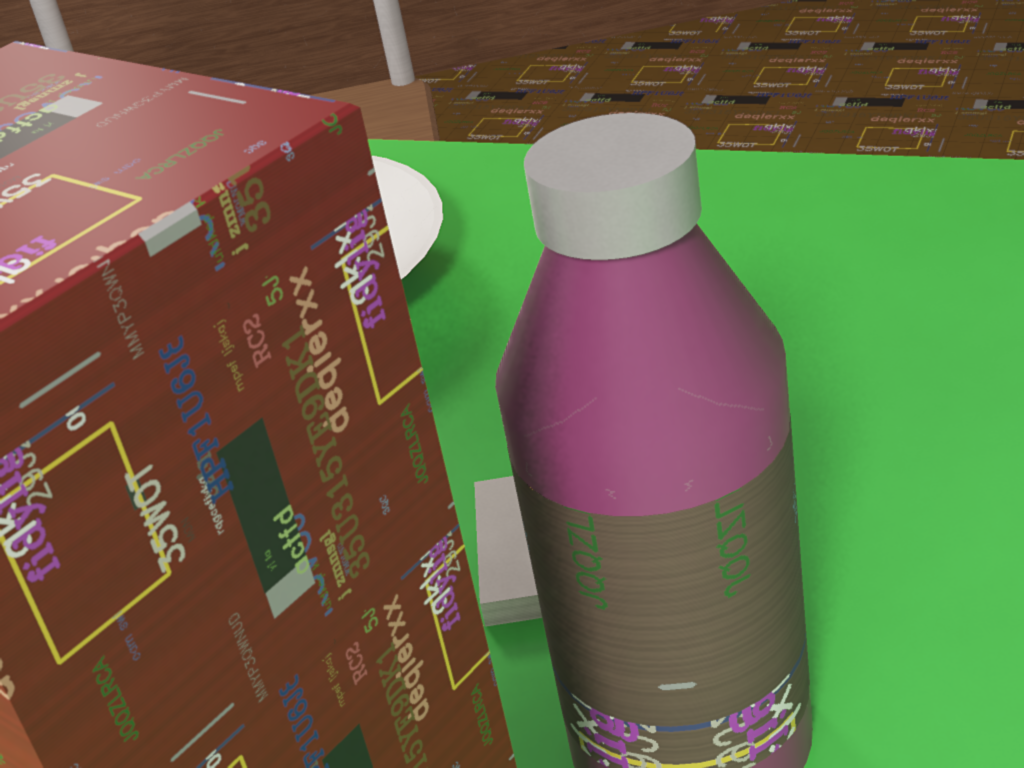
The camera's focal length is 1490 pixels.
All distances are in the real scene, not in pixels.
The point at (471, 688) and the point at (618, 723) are 9 centimetres apart.
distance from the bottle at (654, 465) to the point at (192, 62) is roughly 284 centimetres
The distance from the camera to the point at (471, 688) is 23 centimetres.
